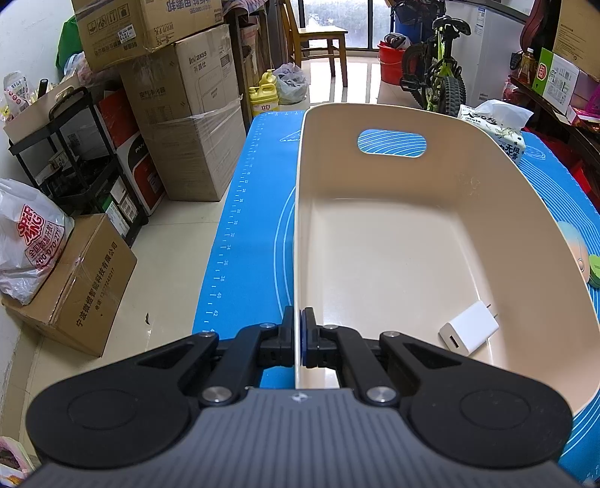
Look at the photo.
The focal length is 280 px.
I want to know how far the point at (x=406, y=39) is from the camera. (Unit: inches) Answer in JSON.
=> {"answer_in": 58.7}
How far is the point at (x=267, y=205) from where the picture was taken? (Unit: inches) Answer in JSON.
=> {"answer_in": 13.2}
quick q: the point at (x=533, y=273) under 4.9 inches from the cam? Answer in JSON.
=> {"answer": false}
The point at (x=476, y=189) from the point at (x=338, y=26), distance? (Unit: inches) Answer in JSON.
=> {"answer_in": 118.7}
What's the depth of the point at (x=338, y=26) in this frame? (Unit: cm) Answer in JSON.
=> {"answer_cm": 226.5}
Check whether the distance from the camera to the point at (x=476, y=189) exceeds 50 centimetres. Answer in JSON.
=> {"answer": false}
